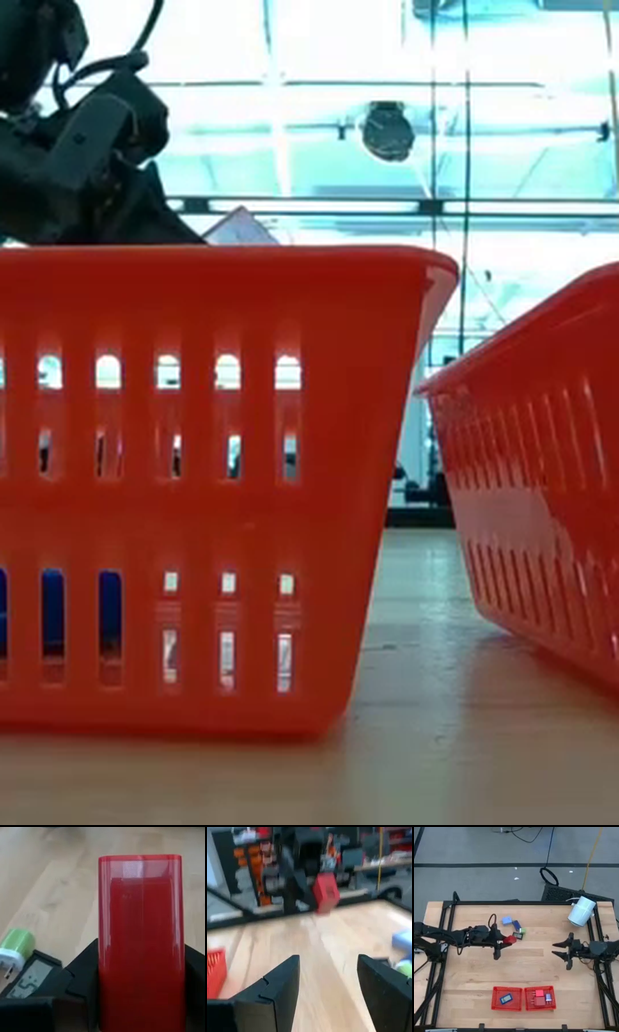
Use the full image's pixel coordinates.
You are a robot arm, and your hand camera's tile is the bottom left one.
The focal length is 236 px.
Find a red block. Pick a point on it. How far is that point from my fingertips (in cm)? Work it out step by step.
Where the fingertips would meet: at (133, 946), depth ≈ 11.0 cm
Red block: at (141, 939), depth ≈ 7.1 cm
Ahead = object depth - fingertip depth = 7.1 - 11.0 = -3.9 cm
Right of the fingertips ≈ -0.1 cm
Down from the fingertips ≈ -0.9 cm
Straight-line distance = √(ahead² + right² + down²) = √((-3.9)² + (-0.1)² + (-0.9)²) = 4.0 cm
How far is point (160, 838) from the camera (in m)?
0.471
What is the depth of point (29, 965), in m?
0.242
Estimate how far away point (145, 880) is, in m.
0.072
